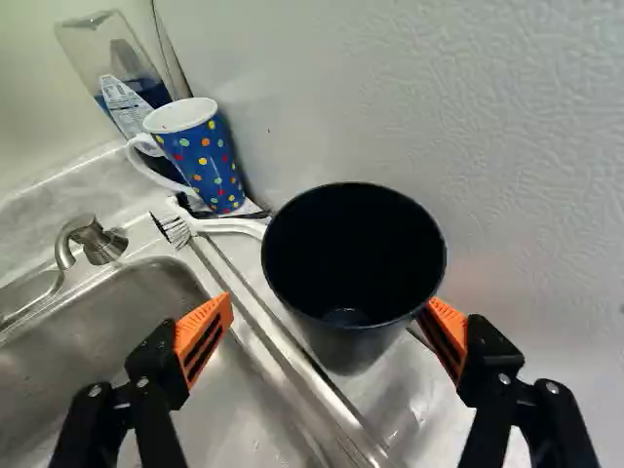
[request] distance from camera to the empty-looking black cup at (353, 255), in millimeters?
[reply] roughly 179 mm
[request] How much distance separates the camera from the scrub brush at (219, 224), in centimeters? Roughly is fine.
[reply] roughly 32 cm
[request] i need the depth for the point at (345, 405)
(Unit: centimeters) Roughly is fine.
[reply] roughly 21 cm
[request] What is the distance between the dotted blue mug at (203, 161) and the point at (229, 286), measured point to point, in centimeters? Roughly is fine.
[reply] roughly 16 cm
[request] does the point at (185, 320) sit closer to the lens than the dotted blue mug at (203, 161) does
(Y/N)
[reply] Y
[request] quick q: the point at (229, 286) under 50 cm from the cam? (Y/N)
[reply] Y
